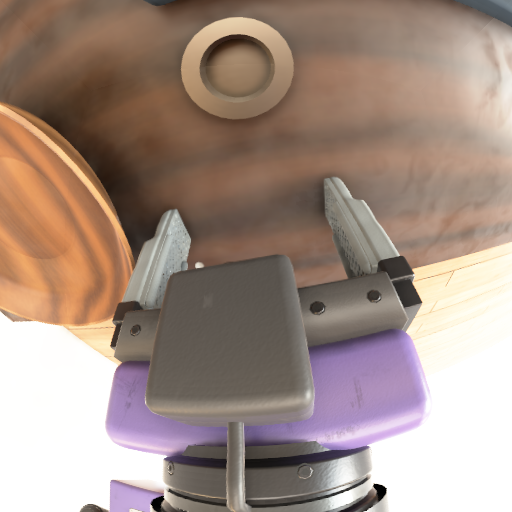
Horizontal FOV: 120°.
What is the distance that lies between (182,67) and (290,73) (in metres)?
0.046

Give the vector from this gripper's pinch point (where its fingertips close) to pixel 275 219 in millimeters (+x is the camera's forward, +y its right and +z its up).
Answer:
(6, 15, -5)

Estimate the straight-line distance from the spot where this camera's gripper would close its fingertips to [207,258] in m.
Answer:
0.055

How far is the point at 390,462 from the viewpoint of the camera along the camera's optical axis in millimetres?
2560

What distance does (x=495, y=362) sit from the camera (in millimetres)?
2948

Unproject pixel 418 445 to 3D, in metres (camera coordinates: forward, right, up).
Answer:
(2.590, 2.754, -3.212)

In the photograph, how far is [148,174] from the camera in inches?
5.20

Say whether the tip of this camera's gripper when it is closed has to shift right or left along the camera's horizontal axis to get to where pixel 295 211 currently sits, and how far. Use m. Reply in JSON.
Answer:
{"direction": "right", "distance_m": 0.028}

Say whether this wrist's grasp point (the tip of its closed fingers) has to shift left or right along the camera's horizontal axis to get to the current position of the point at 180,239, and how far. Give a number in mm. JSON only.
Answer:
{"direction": "left", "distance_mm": 46}

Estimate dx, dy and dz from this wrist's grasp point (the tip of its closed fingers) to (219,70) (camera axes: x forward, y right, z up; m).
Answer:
(-0.061, -0.015, 0.061)

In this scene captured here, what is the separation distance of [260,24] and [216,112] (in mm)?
45

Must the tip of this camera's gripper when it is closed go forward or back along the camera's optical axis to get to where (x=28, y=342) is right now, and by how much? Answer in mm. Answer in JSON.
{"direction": "forward", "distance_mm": 668}

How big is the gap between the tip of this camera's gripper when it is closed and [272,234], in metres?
0.025

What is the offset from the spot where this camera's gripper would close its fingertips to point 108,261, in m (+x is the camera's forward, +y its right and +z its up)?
(0.009, -0.111, -0.034)

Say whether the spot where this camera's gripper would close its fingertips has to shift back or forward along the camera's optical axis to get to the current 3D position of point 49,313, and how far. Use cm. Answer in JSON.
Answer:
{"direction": "forward", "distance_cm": 2.2}

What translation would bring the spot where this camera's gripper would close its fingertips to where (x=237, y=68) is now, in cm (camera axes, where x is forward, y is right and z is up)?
(-6.1, -0.7, 6.1)

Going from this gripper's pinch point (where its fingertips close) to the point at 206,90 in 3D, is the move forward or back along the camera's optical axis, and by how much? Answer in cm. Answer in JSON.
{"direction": "back", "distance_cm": 6.8}

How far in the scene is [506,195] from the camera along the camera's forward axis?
0.466 ft

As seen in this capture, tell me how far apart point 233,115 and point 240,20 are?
0.045 meters

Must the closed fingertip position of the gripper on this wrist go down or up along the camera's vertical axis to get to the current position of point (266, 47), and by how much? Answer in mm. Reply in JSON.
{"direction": "up", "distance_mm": 58}
